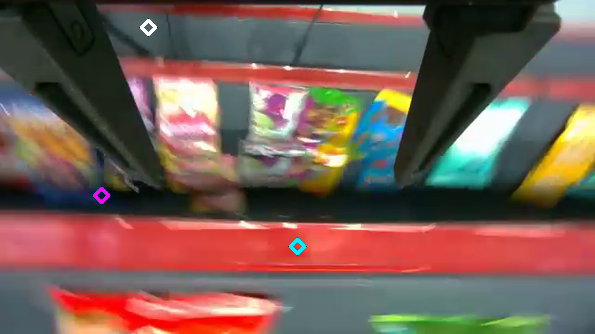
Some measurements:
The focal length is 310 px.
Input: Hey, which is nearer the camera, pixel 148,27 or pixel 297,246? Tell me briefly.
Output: Pixel 297,246, I think.
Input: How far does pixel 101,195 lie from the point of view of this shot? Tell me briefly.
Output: Around 26.9 inches.
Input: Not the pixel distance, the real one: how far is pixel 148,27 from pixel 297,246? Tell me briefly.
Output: Roughly 35.0 inches in a straight line.
